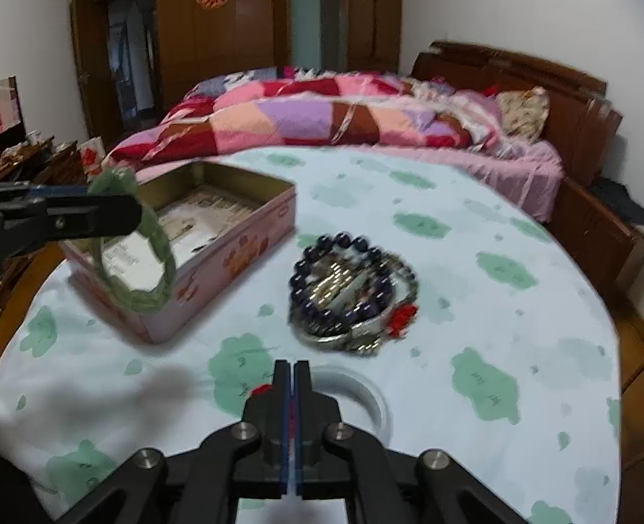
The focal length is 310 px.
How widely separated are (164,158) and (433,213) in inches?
33.14

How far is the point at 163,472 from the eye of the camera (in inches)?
2.12

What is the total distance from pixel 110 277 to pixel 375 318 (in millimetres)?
163

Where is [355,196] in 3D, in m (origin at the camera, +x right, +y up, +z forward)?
(0.043, 0.082, 0.384)

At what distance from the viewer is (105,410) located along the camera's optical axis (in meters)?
0.14

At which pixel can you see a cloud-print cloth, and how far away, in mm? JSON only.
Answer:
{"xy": [501, 300], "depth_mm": 248}

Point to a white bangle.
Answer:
(365, 391)

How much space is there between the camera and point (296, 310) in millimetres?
215

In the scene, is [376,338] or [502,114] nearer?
[376,338]

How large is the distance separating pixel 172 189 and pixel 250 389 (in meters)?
0.27

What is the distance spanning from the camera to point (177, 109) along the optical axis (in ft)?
4.27

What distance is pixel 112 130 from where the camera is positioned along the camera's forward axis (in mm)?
2950

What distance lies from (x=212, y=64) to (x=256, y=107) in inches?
95.46

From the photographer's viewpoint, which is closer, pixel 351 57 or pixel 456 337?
pixel 456 337

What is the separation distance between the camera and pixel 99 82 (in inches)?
96.09

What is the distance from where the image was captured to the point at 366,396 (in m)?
0.17

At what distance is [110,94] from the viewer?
109.31 inches

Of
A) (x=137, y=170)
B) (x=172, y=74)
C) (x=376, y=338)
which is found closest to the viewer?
(x=376, y=338)

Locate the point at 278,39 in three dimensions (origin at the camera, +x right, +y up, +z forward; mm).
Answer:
(-366, 2320, 2596)

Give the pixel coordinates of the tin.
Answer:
[197,249]
